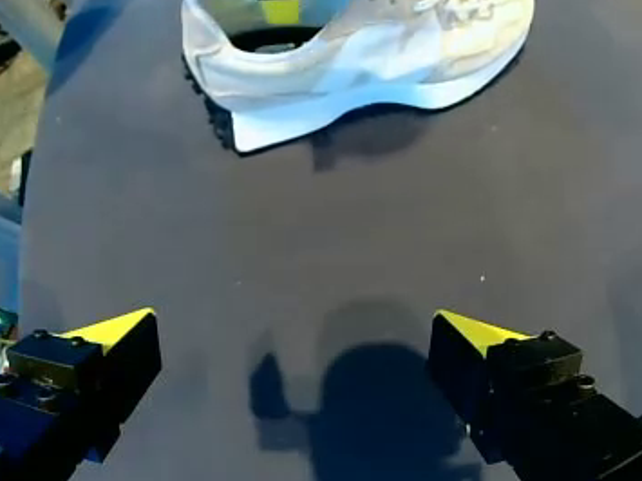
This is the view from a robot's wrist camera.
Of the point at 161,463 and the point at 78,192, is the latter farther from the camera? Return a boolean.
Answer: true
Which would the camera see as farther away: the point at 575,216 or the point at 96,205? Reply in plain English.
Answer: The more distant is the point at 96,205.
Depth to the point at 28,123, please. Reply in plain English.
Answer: Around 1367 mm.
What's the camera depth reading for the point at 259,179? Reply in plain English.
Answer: Depth: 281 mm.
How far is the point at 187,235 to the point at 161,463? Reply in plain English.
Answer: Straight line: 183 mm.
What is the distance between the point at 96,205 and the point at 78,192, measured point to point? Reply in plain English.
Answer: approx 30 mm
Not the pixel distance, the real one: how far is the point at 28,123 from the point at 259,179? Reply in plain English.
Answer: Roughly 1801 mm in a straight line.
